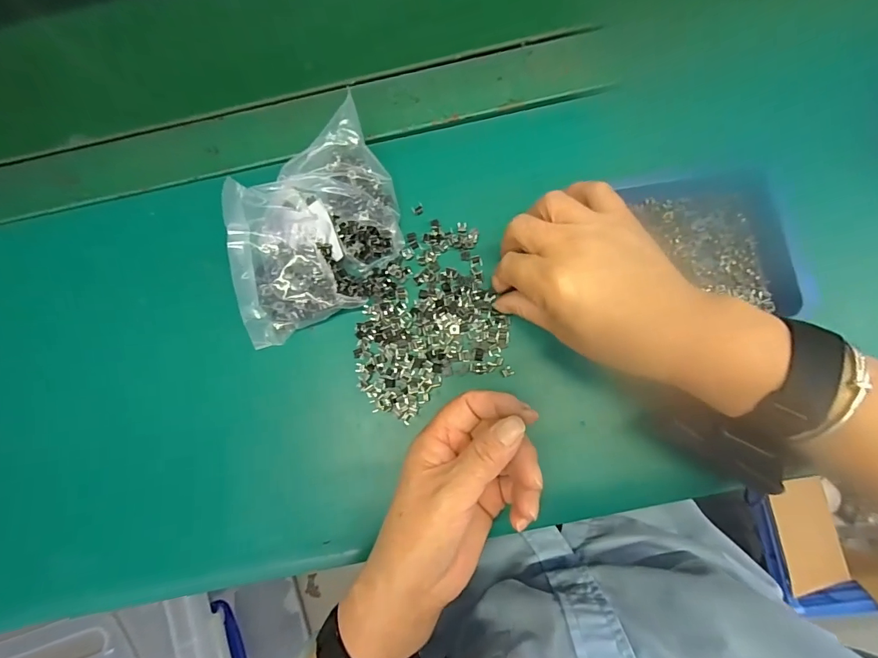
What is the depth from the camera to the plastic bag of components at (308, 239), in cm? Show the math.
Opposite edges: (349, 93), (256, 348)
True size across the view: about 18.3 cm
Size in the image = sqrt((349 - 256)^2 + (348 - 93)^2) = 271 px
Focal length: about 430 px
Depth = focal length * true size / size in the image = 430 * 18.3 / 271 = 29.0 cm
